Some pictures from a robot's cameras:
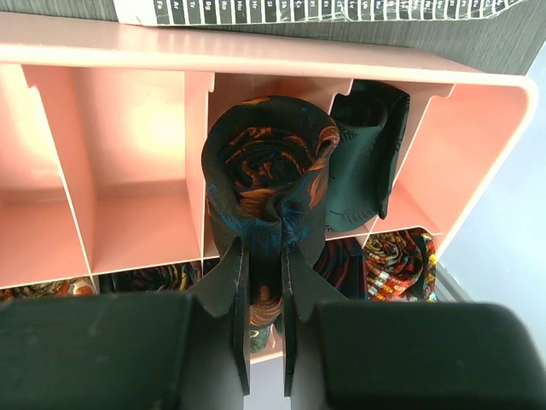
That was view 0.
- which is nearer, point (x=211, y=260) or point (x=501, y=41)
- point (x=211, y=260)
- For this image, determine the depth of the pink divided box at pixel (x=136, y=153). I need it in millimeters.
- 212 millimetres
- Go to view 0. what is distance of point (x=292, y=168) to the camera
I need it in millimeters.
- 151 millimetres
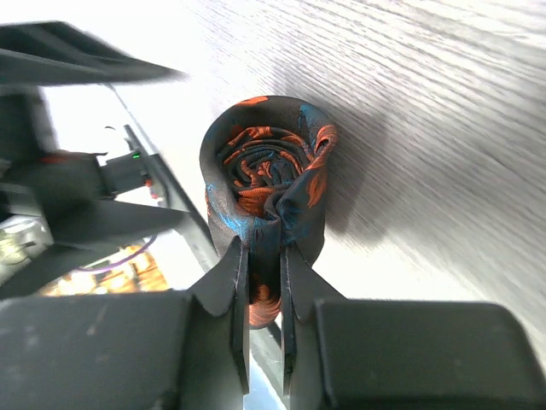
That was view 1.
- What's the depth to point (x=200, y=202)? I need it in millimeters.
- 387 millimetres
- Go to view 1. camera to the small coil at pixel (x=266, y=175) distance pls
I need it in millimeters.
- 151 millimetres
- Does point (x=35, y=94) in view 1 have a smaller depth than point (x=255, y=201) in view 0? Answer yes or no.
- no
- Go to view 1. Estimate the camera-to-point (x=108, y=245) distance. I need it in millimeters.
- 206 millimetres
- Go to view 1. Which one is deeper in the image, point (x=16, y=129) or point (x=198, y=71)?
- point (x=198, y=71)
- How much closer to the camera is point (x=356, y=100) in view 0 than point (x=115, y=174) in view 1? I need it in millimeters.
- 344 millimetres
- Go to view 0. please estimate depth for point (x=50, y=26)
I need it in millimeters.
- 127 millimetres
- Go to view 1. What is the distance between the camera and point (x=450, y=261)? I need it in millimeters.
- 129 millimetres
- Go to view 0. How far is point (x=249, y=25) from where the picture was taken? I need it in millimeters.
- 182 millimetres
